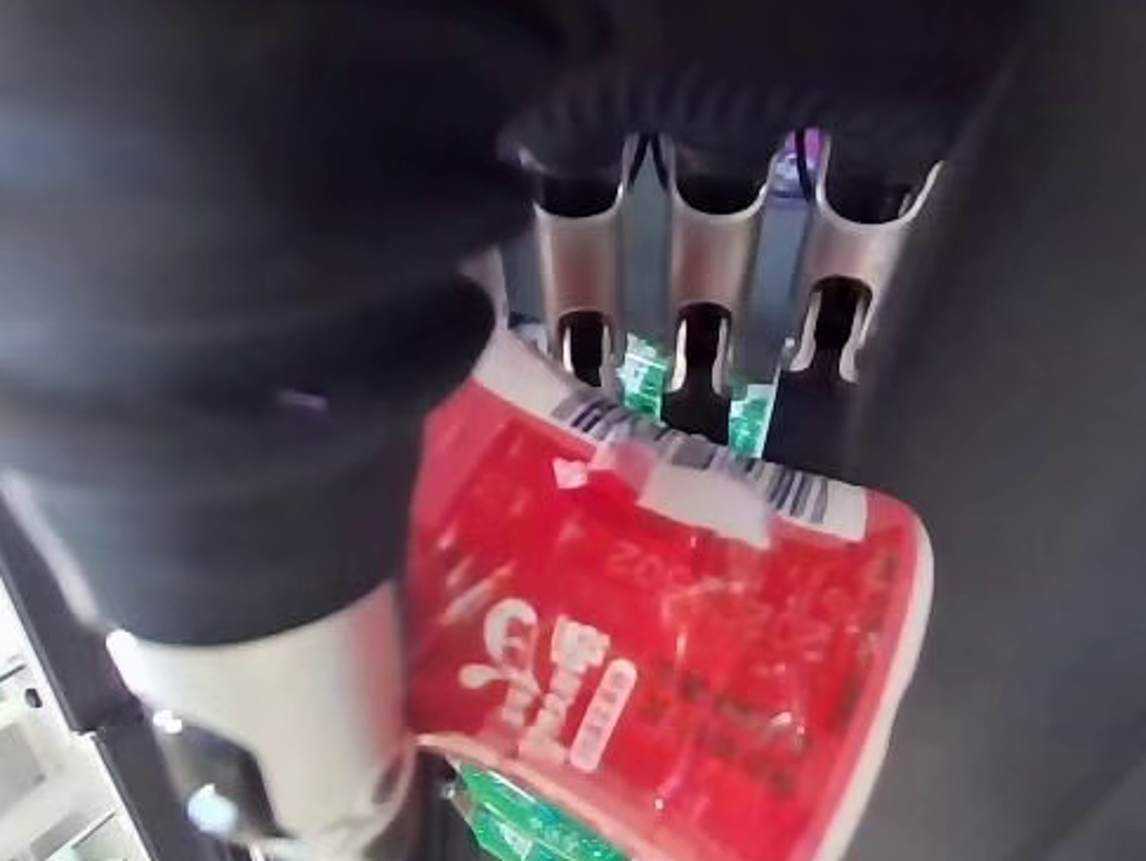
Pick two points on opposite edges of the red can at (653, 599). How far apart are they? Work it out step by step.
Real size ≈ 4.9 cm
Edge pixels: (566, 807), (717, 451)
Size in pixels = √((717 − 566)² + (807 − 451)²) = 387 px
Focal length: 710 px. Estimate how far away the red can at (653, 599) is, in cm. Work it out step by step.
Depth = focal length × real size ÷ size in pixels = 710 × 4.9 ÷ 387 = 9.0 cm
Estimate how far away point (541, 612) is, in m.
0.090
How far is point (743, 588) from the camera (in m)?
0.088
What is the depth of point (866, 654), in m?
0.084
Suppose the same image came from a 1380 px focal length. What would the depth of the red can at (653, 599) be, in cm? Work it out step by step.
Depth = focal length × real size ÷ size in pixels = 1380 × 4.9 ÷ 387 = 17.5 cm
